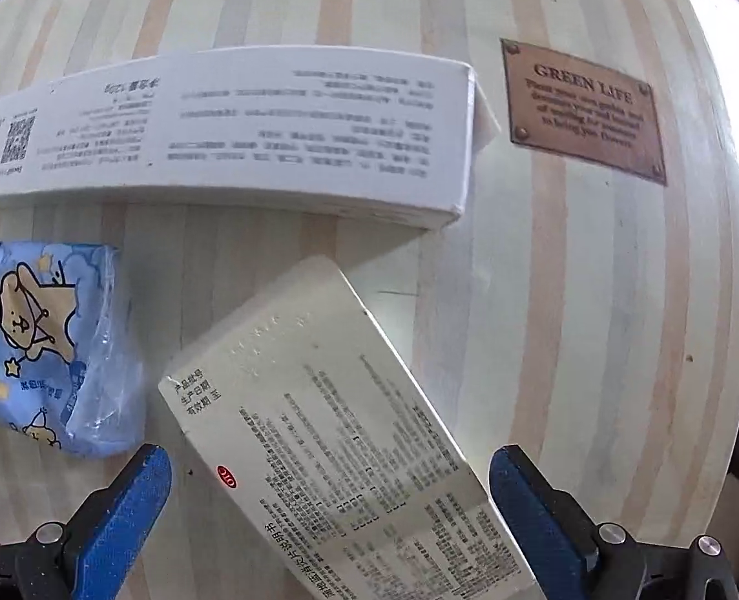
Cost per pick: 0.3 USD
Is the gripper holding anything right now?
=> No, the gripper's jaws are open and nothing is gripped between them.
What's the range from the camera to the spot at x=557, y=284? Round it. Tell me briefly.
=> I'd say 15 cm.
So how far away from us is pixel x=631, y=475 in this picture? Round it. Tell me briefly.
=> 15 cm from the camera.
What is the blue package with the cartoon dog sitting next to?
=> It is on the striped surface, to the left of the box with the red oval mark.
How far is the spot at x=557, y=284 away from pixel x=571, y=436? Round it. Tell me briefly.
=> About 6 cm apart.
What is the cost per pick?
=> The cost per pick is 0.3 USD.
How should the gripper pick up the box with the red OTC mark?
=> Grip its sides gently, without crushing it.
